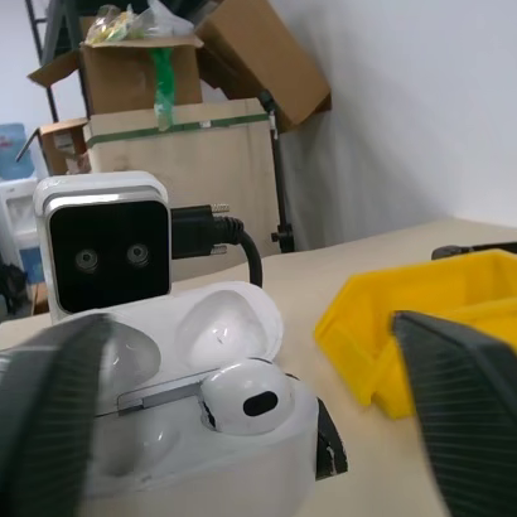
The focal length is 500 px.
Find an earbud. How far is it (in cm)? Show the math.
Position in the image: (247, 397)
Edges: (201, 397), (291, 397)
Apparent size = 291 - 201 = 90 px
Actual size ≈ 1.8 cm
Depth = focal length * actual size / apparent size = 500 * 1.8 / 90 = 10.0 cm
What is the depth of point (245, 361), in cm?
10.6
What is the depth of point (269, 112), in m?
1.089
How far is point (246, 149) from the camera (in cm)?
108.9
